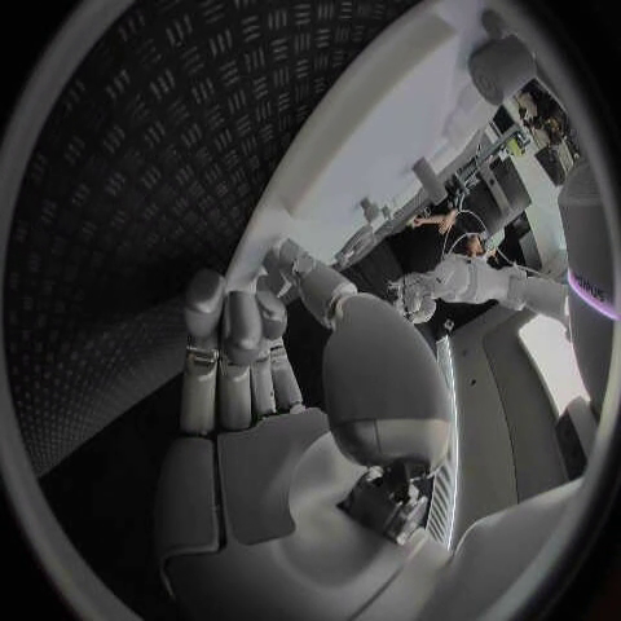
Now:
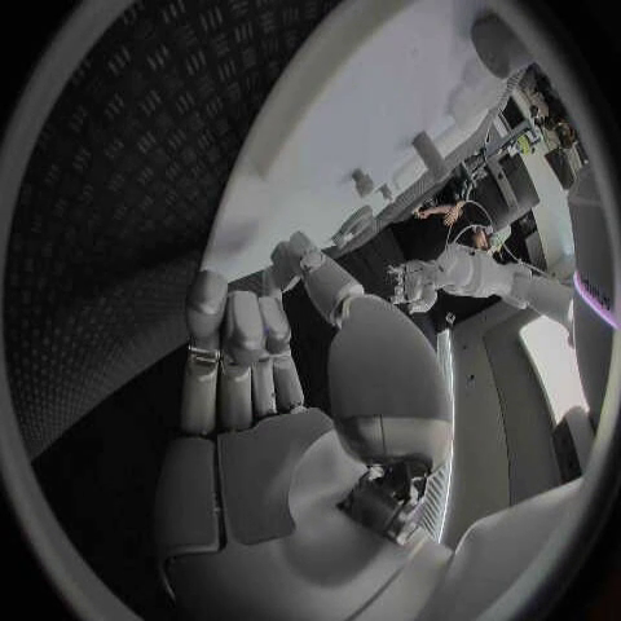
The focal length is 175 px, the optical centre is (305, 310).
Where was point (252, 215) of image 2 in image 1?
[271, 243]
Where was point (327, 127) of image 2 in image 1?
[346, 169]
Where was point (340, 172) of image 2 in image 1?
[352, 202]
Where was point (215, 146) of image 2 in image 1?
[246, 182]
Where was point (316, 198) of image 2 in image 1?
[325, 224]
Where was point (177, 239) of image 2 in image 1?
[202, 266]
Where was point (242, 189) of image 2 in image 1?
[266, 221]
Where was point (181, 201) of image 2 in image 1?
[210, 230]
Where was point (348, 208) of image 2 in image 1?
[351, 229]
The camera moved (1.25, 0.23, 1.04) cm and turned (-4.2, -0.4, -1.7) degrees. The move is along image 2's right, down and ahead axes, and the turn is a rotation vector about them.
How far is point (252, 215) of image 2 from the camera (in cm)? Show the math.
In image 1: (271, 243)
Lens distortion: too large to triangulate
Depth ≈ 10.3 cm
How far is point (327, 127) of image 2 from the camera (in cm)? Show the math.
In image 1: (346, 169)
Lens distortion: too large to triangulate
Depth ≈ 5.7 cm
